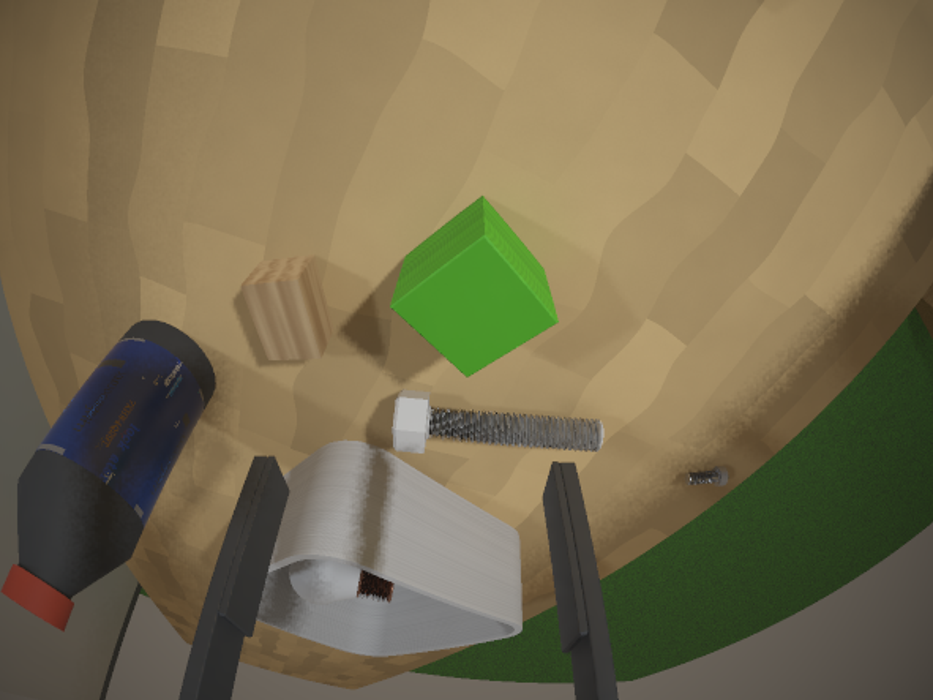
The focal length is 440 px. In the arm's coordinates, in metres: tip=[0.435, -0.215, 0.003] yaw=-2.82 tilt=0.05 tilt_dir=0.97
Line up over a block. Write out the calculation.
Block: pixel (474, 289)
Where the gripper would land: (435, 304)
Gap right in the picture: about 0.015 m
Gap up in the picture: about 0.028 m
Picture right, in the arm's axes = (cos(yaw), sin(yaw)) = (cos(-2.82), sin(-2.82)) = (-0.949, -0.316)
Picture up, in the arm's axes = (-sin(yaw), cos(yaw)) = (0.316, -0.949)
Move = gap right * picture right + gap up * picture up = 0.015 * (-0.949, -0.316) + 0.028 * (0.316, -0.949) = (-0.005, -0.031) m
Goal = tip + move = (0.435, -0.215) + (-0.005, -0.031) = (0.430, -0.246) m
Length of the move = sqrt((-0.005)^2 + (-0.031)^2) = 0.031 m
Lined up before moving (within 0.02 m)? 0.031 >= 0.02, so no
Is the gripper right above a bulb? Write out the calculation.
Bulb: pixel (335, 582)
Where the gripper would land: (435, 304)
Gap right in the picture: about -0.072 m
Gap up in the picture: about -0.204 m
Picture right, in the arm's axes = (cos(yaw), sin(yaw)) = (cos(-2.82), sin(-2.82)) = (-0.949, -0.316)
Picture up, in the arm's axes = (-sin(yaw), cos(yaw)) = (0.316, -0.949)
Move = gap right * picture right + gap up * picture up = -0.072 * (-0.949, -0.316) + (-0.204) * (0.316, -0.949) = (0.004, 0.216) m
Goal = tip + move = (0.435, -0.215) + (0.004, 0.216) = (0.439, 0.001) m
Length of the move = sqrt(0.004^2 + 0.216^2) = 0.216 m
Lined up (within 0.02 m)? 0.216 >= 0.02, so no
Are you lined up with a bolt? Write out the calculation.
Bolt: pixel (488, 427)
Where the gripper would land: (435, 304)
Gap right in the picture: about 0.024 m
Gap up in the picture: about -0.053 m
Picture right, in the arm's axes = (cos(yaw), sin(yaw)) = (cos(-2.82), sin(-2.82)) = (-0.949, -0.316)
Picture up, in the arm's axes = (-sin(yaw), cos(yaw)) = (0.316, -0.949)
Move = gap right * picture right + gap up * picture up = 0.024 * (-0.949, -0.316) + (-0.053) * (0.316, -0.949) = (-0.040, 0.043) m
Goal = tip + move = (0.435, -0.215) + (-0.040, 0.043) = (0.395, -0.172) m
Length of the move = sqrt((-0.040)^2 + 0.043^2) = 0.059 m
Lined up (within 0.02 m)? 0.059 >= 0.02, so no
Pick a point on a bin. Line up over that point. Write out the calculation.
Bin: pixel (400, 545)
Where the gripper would land: (435, 304)
Gap right in the picture: about -0.015 m
Gap up in the picture: about -0.107 m
Picture right, in the arm's axes = (cos(yaw), sin(yaw)) = (cos(-2.82), sin(-2.82)) = (-0.949, -0.316)
Picture up, in the arm's axes = (-sin(yaw), cos(yaw)) = (0.316, -0.949)
Move = gap right * picture right + gap up * picture up = -0.015 * (-0.949, -0.316) + (-0.107) * (0.316, -0.949) = (-0.020, 0.106) m
Goal = tip + move = (0.435, -0.215) + (-0.020, 0.106) = (0.415, -0.109) m
Length of the move = sqrt((-0.020)^2 + 0.106^2) = 0.108 m
Lined up before moving (within 0.02 m)? 0.108 >= 0.02, so no
